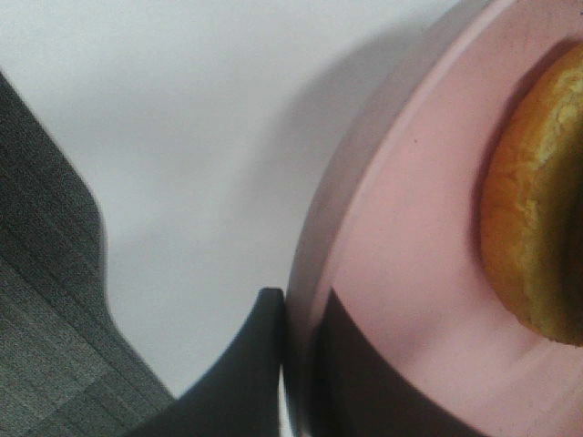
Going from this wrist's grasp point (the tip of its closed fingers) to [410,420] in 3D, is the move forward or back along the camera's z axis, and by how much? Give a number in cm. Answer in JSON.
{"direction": "back", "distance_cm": 5.7}

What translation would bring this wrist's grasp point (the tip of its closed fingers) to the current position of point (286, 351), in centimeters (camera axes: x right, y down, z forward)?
(-0.1, 0.4, -1.3)

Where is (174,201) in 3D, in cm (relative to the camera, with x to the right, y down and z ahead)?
(-4.7, 0.0, 18.4)

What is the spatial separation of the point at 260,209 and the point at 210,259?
0.100ft

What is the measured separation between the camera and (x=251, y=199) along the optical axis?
20.0cm

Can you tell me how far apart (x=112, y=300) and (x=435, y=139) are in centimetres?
14.3

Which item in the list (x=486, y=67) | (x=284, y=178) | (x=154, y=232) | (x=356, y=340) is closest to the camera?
(x=356, y=340)

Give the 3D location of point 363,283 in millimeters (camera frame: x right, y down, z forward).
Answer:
(20, 23, 128)

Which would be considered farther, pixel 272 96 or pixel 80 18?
pixel 272 96

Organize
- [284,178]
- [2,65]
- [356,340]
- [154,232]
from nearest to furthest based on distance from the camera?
1. [356,340]
2. [2,65]
3. [154,232]
4. [284,178]

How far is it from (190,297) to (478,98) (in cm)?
13.9

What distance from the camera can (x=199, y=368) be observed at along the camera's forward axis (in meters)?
0.215

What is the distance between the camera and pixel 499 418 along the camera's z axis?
16.3 cm

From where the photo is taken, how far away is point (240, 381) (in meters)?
0.074

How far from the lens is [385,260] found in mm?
130

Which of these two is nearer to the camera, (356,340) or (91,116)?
(356,340)

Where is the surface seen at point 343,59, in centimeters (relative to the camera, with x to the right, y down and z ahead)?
(2.3, -6.3, 20.3)

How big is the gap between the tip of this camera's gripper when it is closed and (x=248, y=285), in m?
0.094

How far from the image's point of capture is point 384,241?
0.128 m

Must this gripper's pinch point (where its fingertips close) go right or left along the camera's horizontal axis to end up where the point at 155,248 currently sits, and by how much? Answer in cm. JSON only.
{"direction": "left", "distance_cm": 5.6}

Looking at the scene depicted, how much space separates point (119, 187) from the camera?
175mm

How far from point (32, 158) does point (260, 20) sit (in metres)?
0.769

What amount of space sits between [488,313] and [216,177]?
0.114 m

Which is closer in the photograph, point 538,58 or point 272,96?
point 538,58

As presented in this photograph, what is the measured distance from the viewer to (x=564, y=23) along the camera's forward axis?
131 millimetres

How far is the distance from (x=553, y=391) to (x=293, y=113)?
14.8 cm

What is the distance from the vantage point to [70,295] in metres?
0.918
